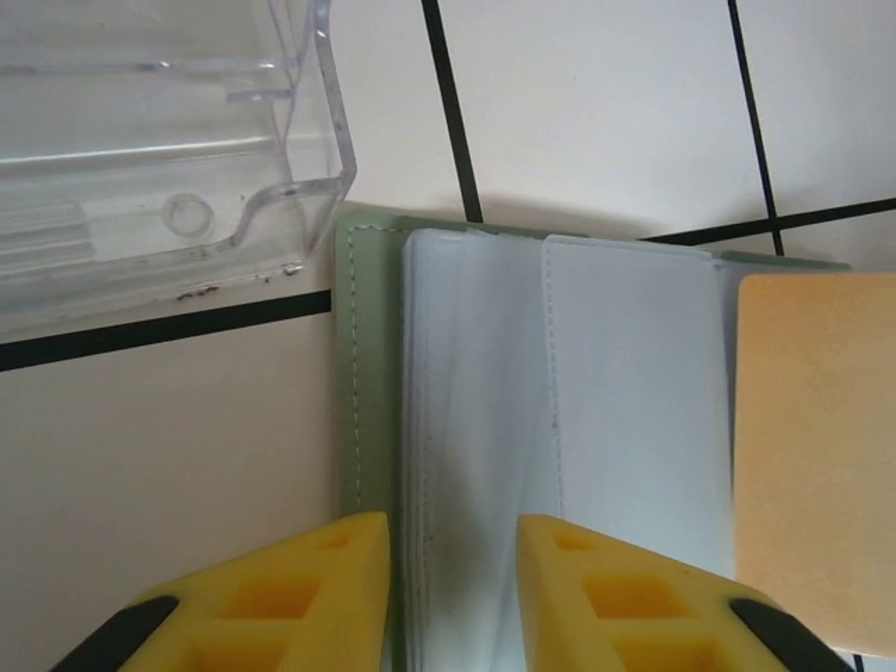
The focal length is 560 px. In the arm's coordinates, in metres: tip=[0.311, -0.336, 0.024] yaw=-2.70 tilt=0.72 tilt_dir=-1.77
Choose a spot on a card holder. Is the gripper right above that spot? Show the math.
Card holder: at (630, 392)
Where the gripper would land: (436, 532)
Error right in the image ≈ 0.046 m
Error up in the image ≈ 0.025 m
Image right, in the arm's axes = (cos(yaw), sin(yaw)) = (cos(-2.70), sin(-2.70)) = (-0.904, -0.427)
Image up, in the arm's axes = (-sin(yaw), cos(yaw)) = (0.427, -0.904)
Move = error right · image right + error up · image up = 0.046 · (-0.904, -0.427) + 0.025 · (0.427, -0.904) = (-0.031, -0.042) m
Goal = tip + move = (0.311, -0.336) + (-0.031, -0.042) = (0.280, -0.378) m
Length of the move = √((-0.031)² + (-0.042)²) = 0.052 m
Lined up (within 0.02 m)? 0.052 ≥ 0.02, so no
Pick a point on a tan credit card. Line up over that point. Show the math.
Tan credit card: at (819, 462)
Where the gripper would land: (436, 532)
Error right in the image ≈ 0.087 m
Error up in the image ≈ 0.009 m
Image right, in the arm's axes = (cos(yaw), sin(yaw)) = (cos(-2.70), sin(-2.70)) = (-0.904, -0.427)
Image up, in the arm's axes = (-sin(yaw), cos(yaw)) = (0.427, -0.904)
Move = error right · image right + error up · image up = 0.087 · (-0.904, -0.427) + 0.009 · (0.427, -0.904) = (-0.075, -0.045) m
Goal = tip + move = (0.311, -0.336) + (-0.075, -0.045) = (0.236, -0.381) m
Length of the move = √((-0.075)² + (-0.045)²) = 0.087 m
Lined up to begin with (within 0.02 m)? 0.087 ≥ 0.02, so no
